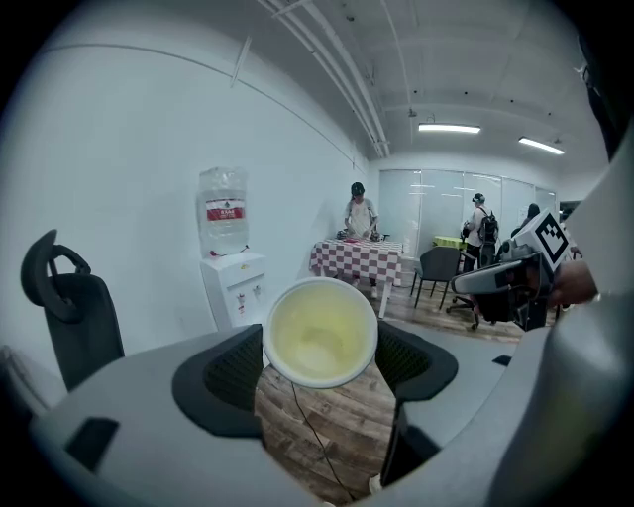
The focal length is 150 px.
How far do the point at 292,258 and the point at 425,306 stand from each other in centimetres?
163.7

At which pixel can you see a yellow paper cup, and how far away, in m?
[319, 333], 0.094 m

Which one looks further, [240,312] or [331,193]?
[331,193]

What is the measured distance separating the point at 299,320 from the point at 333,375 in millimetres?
41

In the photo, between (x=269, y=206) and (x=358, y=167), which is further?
(x=358, y=167)

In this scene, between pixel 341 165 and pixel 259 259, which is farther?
pixel 341 165

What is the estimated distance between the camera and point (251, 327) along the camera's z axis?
76 mm

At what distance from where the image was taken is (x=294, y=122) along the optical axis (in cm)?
115.7

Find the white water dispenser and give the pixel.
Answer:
(234, 288)

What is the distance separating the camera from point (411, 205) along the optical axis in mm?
3054

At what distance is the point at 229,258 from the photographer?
70.6 cm

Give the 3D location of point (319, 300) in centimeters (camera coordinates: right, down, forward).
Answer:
(0.1, 3.3, 9.8)

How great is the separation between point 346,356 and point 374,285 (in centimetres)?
197.1

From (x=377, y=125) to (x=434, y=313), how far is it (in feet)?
9.266

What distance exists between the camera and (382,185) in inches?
129.85

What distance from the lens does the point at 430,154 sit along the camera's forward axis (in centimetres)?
254.2

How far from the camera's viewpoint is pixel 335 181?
1959mm

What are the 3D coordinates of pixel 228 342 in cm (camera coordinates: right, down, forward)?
(-4.2, 4.2, 5.8)

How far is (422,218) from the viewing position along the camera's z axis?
9.777ft
